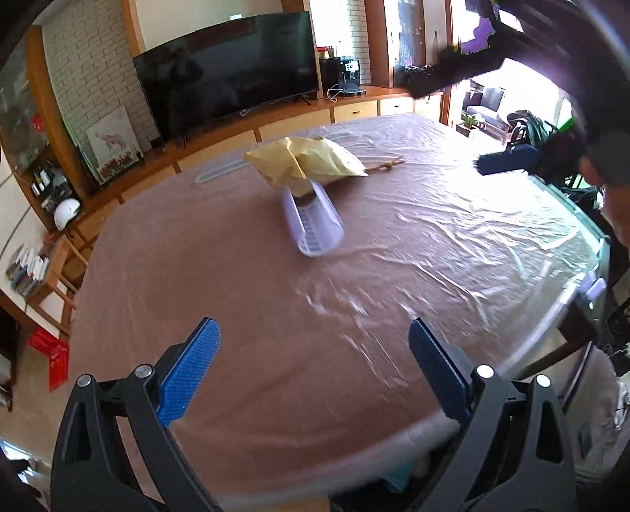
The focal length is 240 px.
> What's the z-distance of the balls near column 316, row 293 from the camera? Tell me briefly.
I don't see the balls anywhere in the frame.
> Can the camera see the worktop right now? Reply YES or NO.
YES
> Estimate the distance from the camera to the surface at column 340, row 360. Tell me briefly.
It's roughly 14.7 centimeters from the lens.
